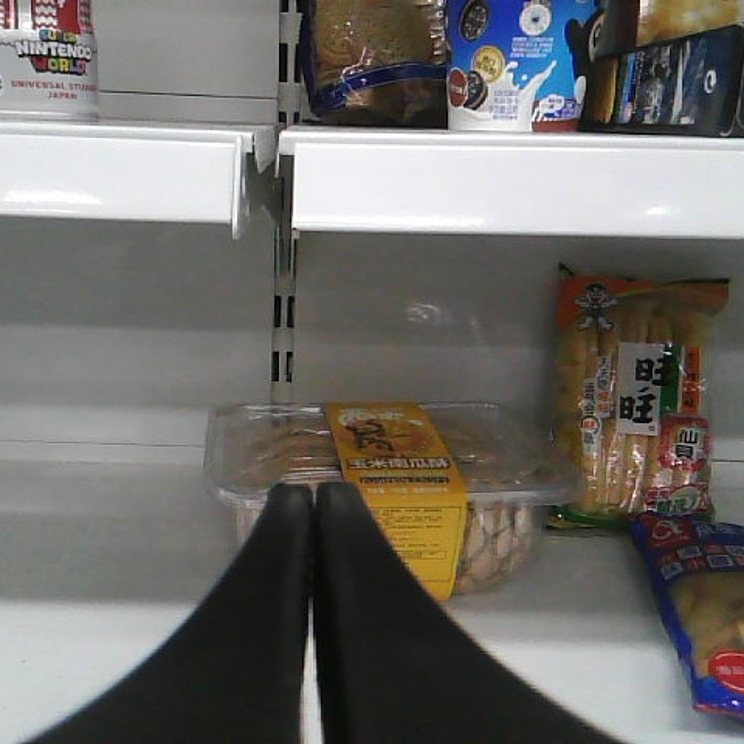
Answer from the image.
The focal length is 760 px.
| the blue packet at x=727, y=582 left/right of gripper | right |
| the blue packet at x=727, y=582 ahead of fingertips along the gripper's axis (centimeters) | 27.9 |
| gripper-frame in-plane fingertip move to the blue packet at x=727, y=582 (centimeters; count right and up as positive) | (25.1, -22.7) |
